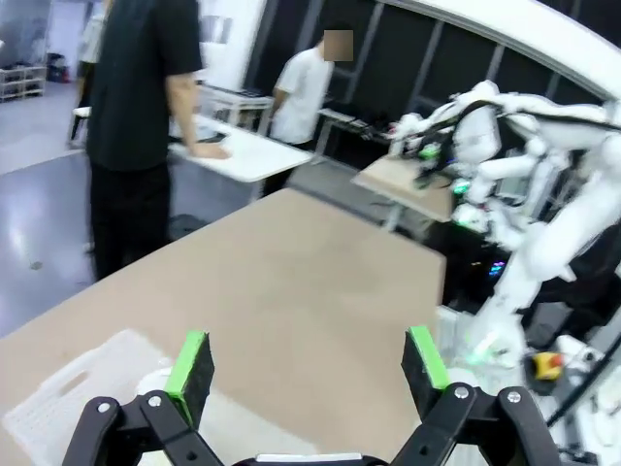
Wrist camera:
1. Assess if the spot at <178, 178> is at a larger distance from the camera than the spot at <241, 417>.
Yes
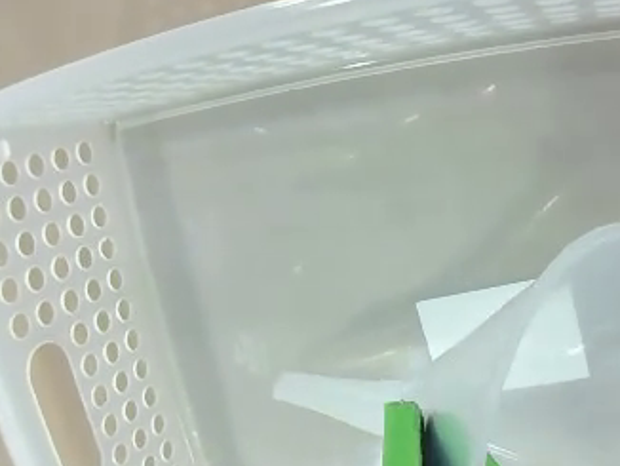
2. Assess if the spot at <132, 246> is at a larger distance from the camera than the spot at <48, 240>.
Yes
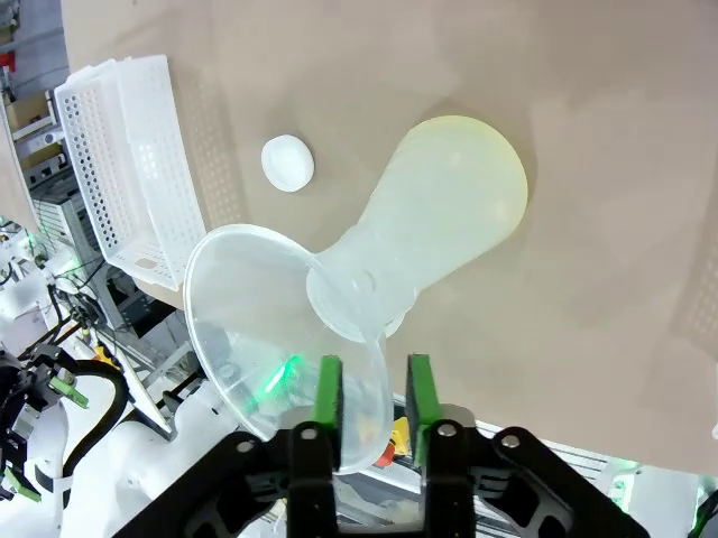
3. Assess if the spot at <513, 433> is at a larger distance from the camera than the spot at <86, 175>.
No
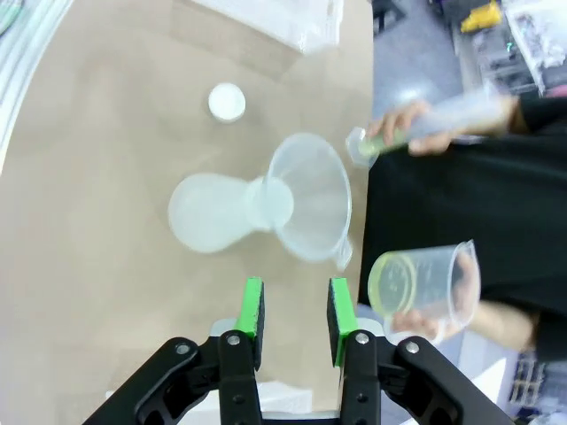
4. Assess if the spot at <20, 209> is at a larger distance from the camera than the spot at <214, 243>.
No
